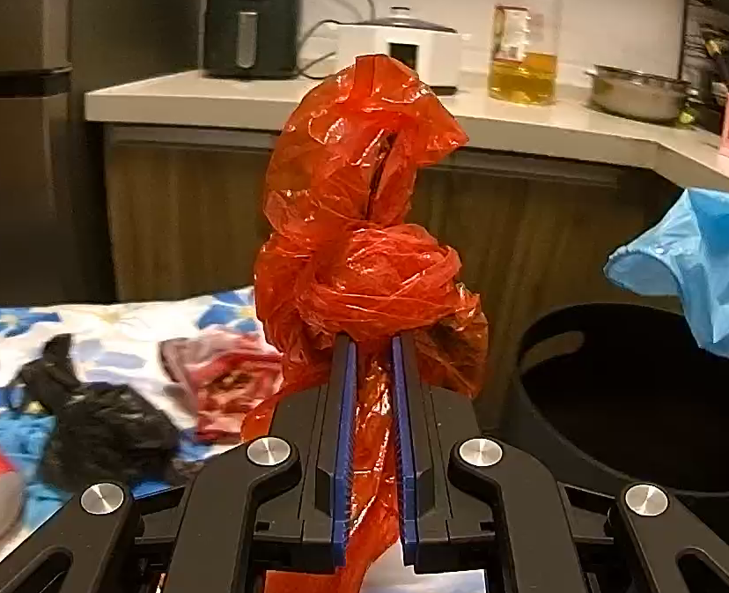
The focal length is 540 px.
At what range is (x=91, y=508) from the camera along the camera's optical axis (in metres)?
0.066

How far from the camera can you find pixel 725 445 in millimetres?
359

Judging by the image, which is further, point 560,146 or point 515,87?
point 515,87

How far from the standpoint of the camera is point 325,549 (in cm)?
7.0

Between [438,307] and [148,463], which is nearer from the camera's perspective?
[438,307]

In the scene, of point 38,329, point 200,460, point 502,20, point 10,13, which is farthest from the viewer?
point 502,20

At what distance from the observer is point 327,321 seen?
121 mm

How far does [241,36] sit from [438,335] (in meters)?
1.064

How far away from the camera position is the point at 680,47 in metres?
1.193

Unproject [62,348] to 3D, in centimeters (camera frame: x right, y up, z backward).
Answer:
(-20.2, -4.1, -32.0)

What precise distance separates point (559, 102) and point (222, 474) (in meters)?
1.331

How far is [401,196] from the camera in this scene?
4.93 inches

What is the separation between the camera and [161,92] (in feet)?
2.705

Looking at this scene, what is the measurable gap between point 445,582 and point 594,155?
2.398 ft

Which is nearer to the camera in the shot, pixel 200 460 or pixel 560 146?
pixel 200 460

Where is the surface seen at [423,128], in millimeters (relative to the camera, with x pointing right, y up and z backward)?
(14, 40, -123)

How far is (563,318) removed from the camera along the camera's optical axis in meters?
0.415

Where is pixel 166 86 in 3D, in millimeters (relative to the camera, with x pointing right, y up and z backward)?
(-378, 385, -910)

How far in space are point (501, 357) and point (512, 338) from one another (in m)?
0.045

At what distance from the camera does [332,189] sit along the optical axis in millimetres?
116

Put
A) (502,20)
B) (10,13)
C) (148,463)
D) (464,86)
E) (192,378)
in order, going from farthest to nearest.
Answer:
(464,86)
(502,20)
(10,13)
(192,378)
(148,463)

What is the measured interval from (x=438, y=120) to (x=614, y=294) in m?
0.914

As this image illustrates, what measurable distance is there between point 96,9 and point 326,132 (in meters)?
0.926
